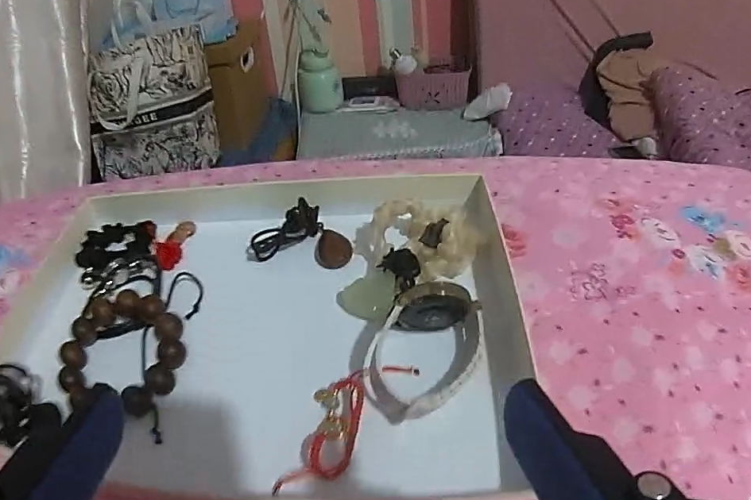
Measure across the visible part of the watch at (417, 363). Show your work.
Actual size ≈ 8.0 cm
Edge pixels: (387, 416), (463, 288)
Size in pixels = √((463 - 387)² + (416 - 288)²) = 149 px
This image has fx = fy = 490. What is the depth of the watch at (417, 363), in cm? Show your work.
Depth = focal length × actual size / size in pixels = 490 × 8.0 / 149 = 26.3 cm
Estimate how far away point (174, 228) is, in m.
0.395
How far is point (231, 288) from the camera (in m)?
0.337
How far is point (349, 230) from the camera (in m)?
0.366
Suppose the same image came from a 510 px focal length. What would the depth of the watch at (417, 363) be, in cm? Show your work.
Depth = focal length × actual size / size in pixels = 510 × 8.0 / 149 = 27.4 cm
